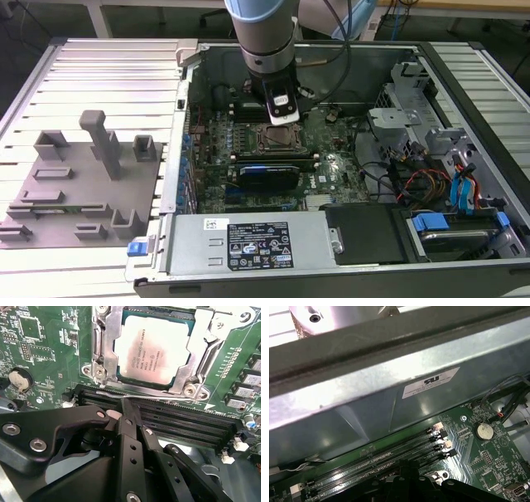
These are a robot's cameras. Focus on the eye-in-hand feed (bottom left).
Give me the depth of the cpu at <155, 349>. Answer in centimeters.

Approximately 12.3 cm.

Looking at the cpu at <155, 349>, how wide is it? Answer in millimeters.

I'd put it at 49 mm.

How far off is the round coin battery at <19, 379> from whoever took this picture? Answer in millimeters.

175 mm or so.

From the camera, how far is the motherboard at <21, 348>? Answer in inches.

Looks like 6.2 in.

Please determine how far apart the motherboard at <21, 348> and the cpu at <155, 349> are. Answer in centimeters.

About 11.3 cm apart.

